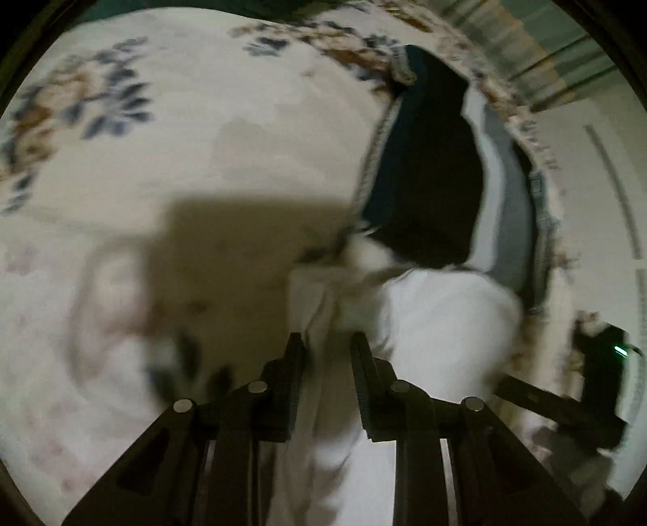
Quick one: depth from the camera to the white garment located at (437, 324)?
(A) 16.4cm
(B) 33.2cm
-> (A) 16.4cm
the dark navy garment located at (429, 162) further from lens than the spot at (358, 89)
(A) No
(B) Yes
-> (A) No
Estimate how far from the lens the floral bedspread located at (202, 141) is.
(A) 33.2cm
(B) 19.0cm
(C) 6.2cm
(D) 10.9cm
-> (D) 10.9cm
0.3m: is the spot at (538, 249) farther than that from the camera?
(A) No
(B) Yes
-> (A) No
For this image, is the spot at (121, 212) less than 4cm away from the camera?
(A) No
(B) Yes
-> (A) No
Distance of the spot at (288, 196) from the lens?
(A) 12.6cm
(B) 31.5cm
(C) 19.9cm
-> (A) 12.6cm
